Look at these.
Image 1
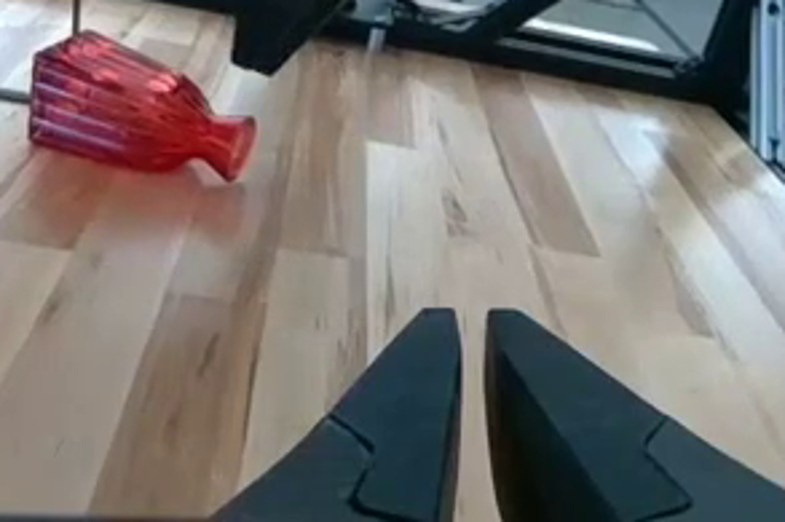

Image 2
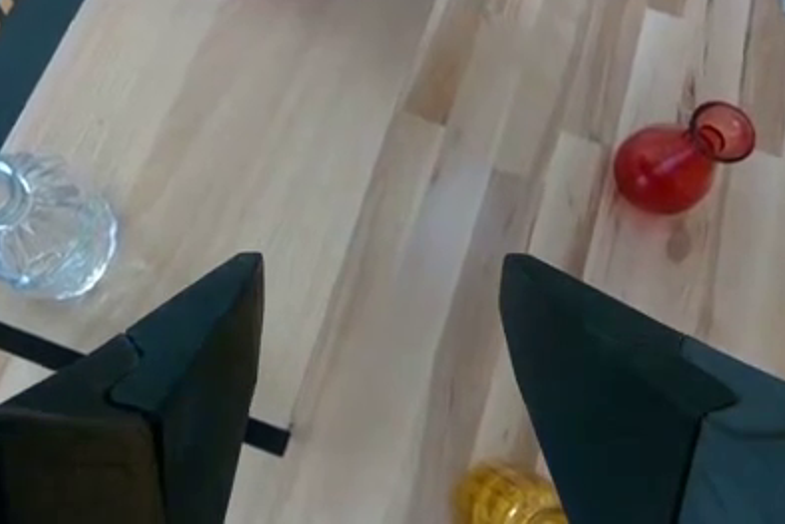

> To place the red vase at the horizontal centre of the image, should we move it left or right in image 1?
right
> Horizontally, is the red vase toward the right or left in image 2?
right
